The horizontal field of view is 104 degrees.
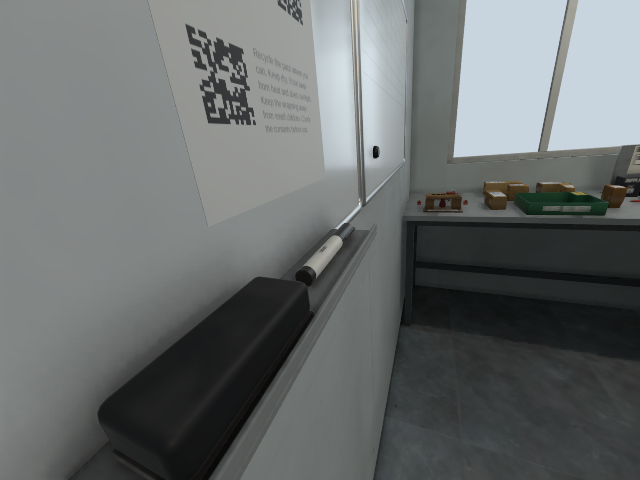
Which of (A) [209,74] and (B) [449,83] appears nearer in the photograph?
(A) [209,74]

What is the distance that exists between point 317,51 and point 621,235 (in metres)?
2.252

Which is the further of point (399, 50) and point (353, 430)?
point (399, 50)

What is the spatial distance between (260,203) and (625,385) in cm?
195.5

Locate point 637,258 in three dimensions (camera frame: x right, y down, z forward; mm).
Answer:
(1968, 115, 1565)

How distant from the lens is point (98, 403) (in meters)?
0.113

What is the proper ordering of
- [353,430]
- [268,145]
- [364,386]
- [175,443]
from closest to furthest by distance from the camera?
[175,443]
[268,145]
[353,430]
[364,386]

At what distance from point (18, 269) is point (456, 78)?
209.1cm

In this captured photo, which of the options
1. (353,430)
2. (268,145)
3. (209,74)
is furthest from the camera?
(353,430)

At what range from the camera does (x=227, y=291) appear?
0.183 meters

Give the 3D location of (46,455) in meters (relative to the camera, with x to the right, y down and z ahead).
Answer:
(-0.106, 0.083, 0.098)

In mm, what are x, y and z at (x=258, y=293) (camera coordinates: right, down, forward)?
(-39, 34, 162)

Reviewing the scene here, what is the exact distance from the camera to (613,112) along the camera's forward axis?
1429 mm

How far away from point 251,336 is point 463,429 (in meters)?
1.413

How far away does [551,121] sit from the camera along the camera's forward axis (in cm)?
151.8

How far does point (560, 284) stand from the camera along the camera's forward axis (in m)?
1.774

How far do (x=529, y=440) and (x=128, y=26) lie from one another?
5.299 feet

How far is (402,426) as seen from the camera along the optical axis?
3.731ft

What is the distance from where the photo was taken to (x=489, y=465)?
0.976 metres

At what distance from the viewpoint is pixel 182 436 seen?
0.283ft

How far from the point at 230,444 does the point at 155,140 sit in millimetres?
147

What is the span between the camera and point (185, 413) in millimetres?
91

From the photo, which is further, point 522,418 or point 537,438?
point 522,418
